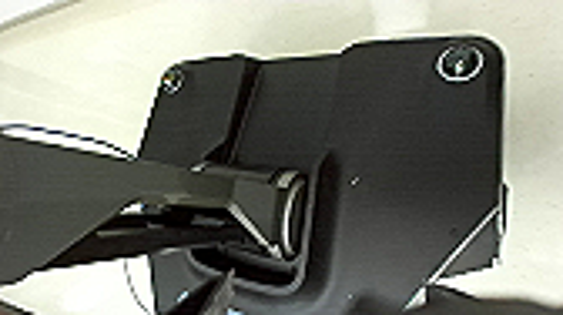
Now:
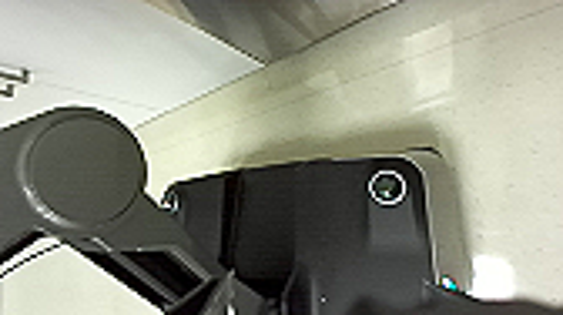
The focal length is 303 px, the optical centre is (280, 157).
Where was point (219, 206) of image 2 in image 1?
[235, 87]
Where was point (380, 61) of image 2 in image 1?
out of view
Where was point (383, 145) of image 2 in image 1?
hidden
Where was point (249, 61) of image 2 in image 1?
out of view
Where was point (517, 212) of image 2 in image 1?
[548, 150]
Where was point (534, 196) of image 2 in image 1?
out of view
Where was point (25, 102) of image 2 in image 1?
out of view
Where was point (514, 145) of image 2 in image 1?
[559, 83]
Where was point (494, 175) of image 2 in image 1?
[532, 111]
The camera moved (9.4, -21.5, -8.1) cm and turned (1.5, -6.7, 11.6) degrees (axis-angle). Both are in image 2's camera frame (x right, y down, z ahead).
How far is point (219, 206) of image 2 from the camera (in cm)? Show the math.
Match in image 1: (235, 87)
Lens distortion: small
Corrected for the turn = (235, 87) rotated by (-1.5, 6.7, -11.6) degrees = (259, 103)
Disparity in y = 103 − 206 = -103 px
Pixels from centre = 103 − 157 = -54 px
Depth = (focal length × move down − pixels from centre × move ahead) / disparity = (303 × (-21.5) − (-54) × (-8.1)) / (-103) = (-6514.5 − 437.4) / (-103) = -6951.9 / (-103) = 67.5 cm
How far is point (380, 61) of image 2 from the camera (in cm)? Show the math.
Match in image 1: out of view, so can't triangulate
Depth by eye ≈ 75.3 cm
